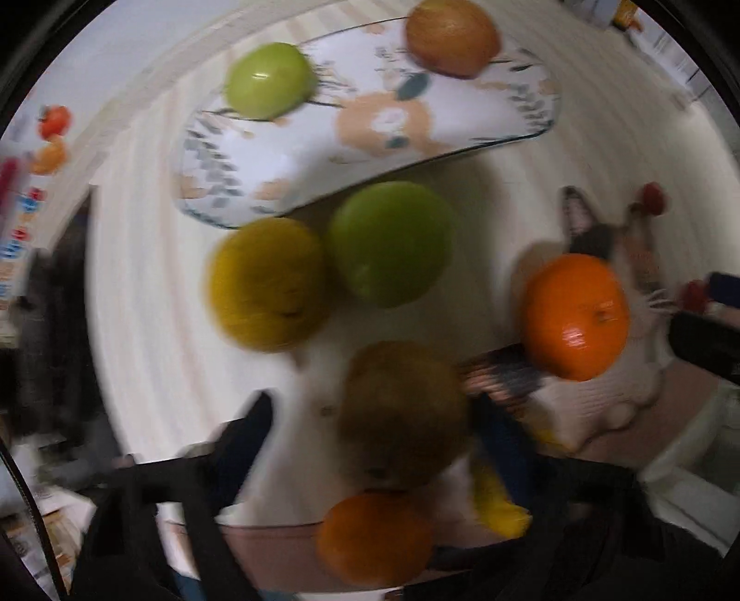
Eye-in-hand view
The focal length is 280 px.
Operator: How wide do my fingers need to spread to hold the green apple located at column 391, row 234? I need it in m. Tell me briefly.
Robot: I'd say 0.051m.
Operator: Estimate the distance between the camera and the patterned plate located at column 379, row 113. I need it in m. Tell me briefly.
Robot: Depth: 0.153m.
